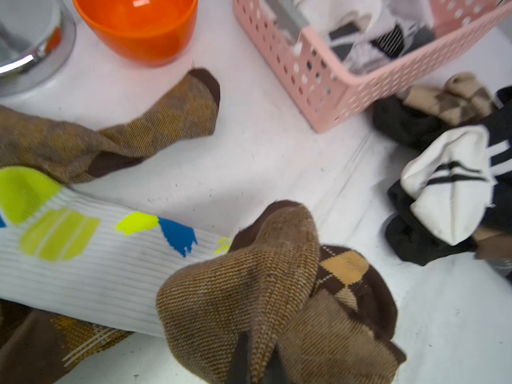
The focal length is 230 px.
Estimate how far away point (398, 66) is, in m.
0.192
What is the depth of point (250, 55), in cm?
27.1
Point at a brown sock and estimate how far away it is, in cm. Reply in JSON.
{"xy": [434, 101], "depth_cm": 23.7}
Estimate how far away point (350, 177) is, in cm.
24.5
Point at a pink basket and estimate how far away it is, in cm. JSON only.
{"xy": [330, 94], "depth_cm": 21.5}
